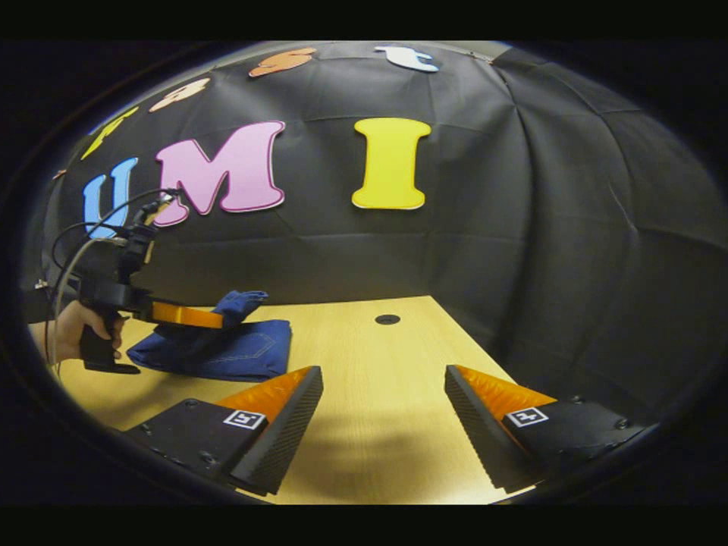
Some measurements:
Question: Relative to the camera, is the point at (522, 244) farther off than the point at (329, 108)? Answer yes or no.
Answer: yes

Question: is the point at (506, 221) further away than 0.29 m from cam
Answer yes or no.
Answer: yes

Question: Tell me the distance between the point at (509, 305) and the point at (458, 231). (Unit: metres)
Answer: roughly 0.328 m

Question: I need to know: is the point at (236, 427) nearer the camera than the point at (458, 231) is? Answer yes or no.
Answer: yes

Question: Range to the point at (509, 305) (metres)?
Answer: roughly 0.661 m

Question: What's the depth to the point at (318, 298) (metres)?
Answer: roughly 0.652 m

